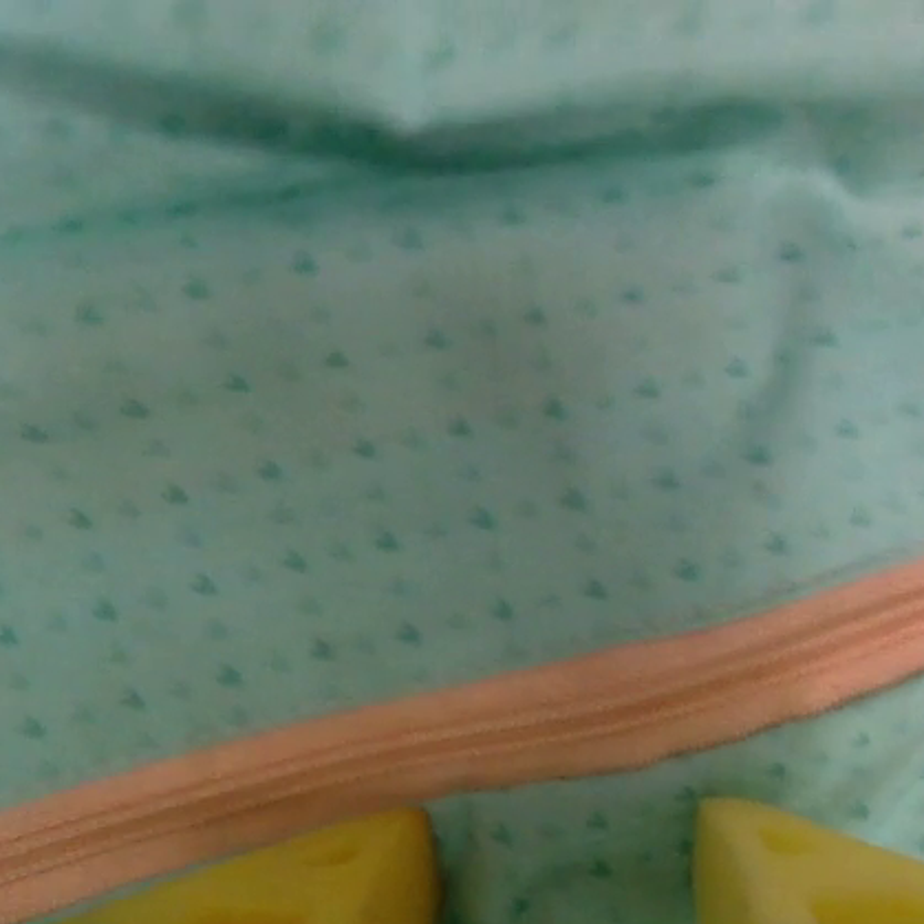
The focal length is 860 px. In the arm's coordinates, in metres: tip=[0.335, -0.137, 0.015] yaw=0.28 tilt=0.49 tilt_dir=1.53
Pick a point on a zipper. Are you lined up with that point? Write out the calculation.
Zipper: at (642, 704)
Where the gripper would land: (562, 845)
Offset right in the picture ≈ 0.009 m
Offset up in the picture ≈ 0.015 m
Picture right, in the arm's axes = (cos(yaw), sin(yaw)) = (cos(0.28), sin(0.28)) = (0.961, 0.276)
Picture up, in the arm's axes = (-sin(yaw), cos(yaw)) = (-0.276, 0.961)
Move = offset right × picture right + offset up × picture up = 0.009 × (0.961, 0.276) + 0.015 × (-0.276, 0.961) = (0.005, 0.017) m
Target = tip + move = (0.335, -0.137) + (0.005, 0.017) = (0.340, -0.120) m
Length of the move = √(0.005² + 0.017²) = 0.018 m
Lined up (within 0.02 m)? 0.018 < 0.02, so yes
